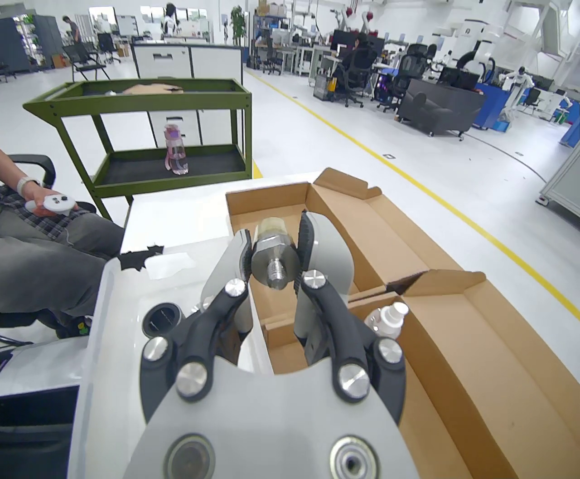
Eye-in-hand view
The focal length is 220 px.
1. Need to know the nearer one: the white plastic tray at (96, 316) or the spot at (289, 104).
The white plastic tray at (96, 316).
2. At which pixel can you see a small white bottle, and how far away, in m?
(387, 318), 0.25 m
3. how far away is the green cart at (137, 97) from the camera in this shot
0.69 m.
